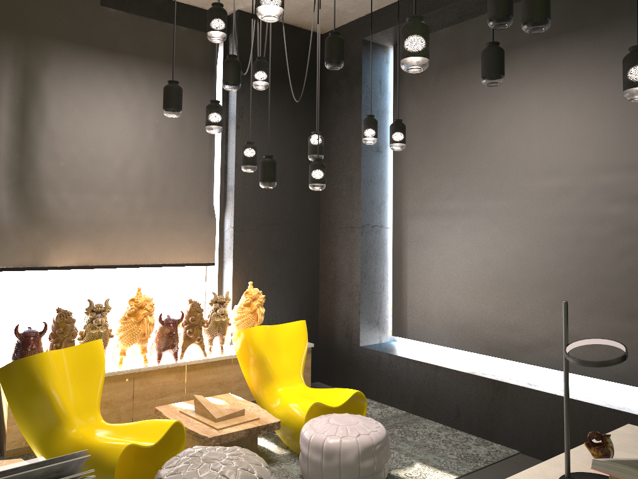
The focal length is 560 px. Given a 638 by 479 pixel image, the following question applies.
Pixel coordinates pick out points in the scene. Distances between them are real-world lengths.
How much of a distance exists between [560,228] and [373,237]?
6.36 feet

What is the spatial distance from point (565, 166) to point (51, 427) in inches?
163

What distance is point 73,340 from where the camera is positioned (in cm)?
432

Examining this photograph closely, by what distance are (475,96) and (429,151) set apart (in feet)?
2.36

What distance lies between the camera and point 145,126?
5.26 m

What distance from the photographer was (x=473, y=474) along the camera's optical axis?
3956mm

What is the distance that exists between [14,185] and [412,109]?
150 inches

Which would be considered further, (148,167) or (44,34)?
(148,167)

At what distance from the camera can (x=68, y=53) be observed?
4795mm

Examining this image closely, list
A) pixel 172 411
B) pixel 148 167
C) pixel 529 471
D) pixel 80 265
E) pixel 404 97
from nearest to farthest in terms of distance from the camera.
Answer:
pixel 529 471 → pixel 172 411 → pixel 80 265 → pixel 148 167 → pixel 404 97

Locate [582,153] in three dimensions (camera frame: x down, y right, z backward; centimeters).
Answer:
(-68, 208, -436)

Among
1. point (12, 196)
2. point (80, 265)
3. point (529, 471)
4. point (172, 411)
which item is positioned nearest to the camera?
point (529, 471)

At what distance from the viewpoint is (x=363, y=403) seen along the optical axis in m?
4.48

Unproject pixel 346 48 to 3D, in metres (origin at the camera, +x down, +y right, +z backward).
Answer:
(-2.08, 0.30, -5.95)

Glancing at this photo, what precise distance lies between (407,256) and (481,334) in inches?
44.2

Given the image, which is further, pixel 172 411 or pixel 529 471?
pixel 172 411

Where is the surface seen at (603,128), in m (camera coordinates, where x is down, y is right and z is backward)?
(-0.85, 2.18, -4.23)

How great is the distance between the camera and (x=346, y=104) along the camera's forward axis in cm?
595

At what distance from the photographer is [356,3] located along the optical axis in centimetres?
541

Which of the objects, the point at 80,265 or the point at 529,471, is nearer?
the point at 529,471

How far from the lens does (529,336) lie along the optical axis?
4.74m

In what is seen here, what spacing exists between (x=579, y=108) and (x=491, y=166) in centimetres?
90

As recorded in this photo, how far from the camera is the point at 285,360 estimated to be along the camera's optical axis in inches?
185
